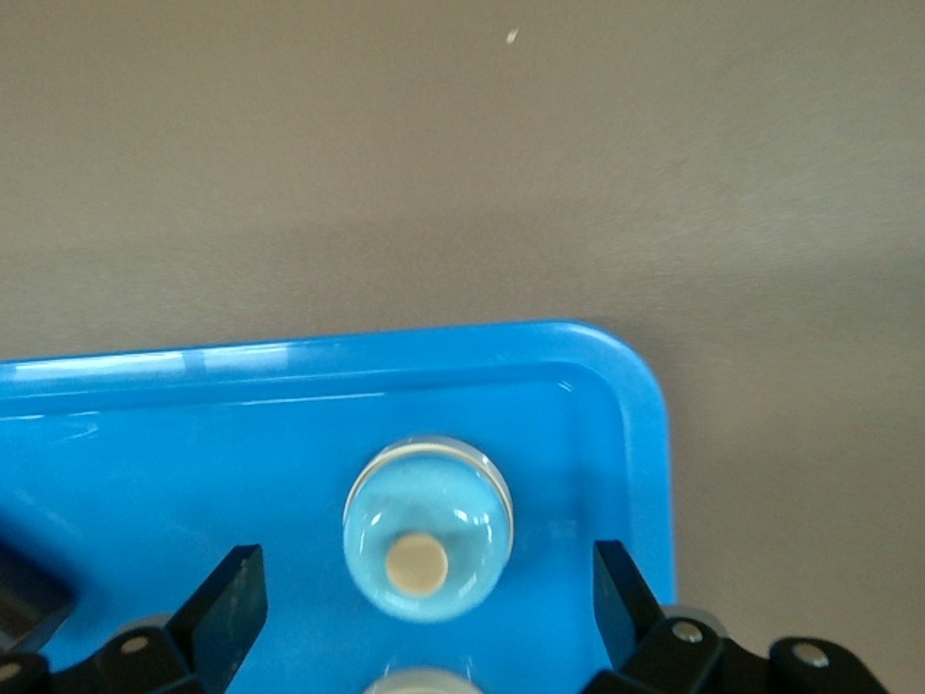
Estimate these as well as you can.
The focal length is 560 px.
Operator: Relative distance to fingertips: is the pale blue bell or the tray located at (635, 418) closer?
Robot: The pale blue bell.
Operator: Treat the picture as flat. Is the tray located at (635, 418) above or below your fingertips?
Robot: Above.
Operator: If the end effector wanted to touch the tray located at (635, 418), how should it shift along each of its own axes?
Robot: Right 66 mm, up 35 mm and forward 22 mm.
